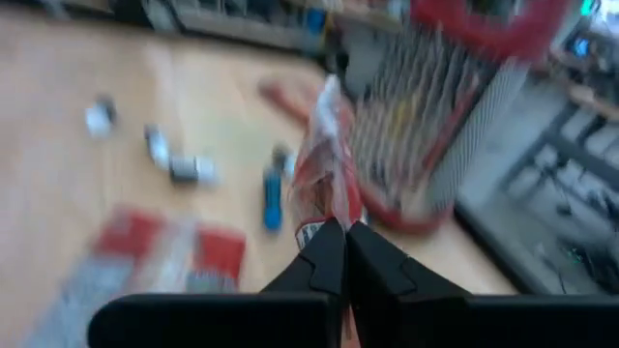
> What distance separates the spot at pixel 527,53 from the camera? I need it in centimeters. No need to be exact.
24 cm.
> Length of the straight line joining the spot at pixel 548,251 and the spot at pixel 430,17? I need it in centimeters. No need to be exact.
229 cm.
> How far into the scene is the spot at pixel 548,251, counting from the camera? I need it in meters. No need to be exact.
1.96 m.
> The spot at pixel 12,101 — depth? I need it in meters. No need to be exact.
0.31 m.
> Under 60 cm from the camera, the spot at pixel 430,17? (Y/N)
Y.
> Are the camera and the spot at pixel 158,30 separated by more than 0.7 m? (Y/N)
N.
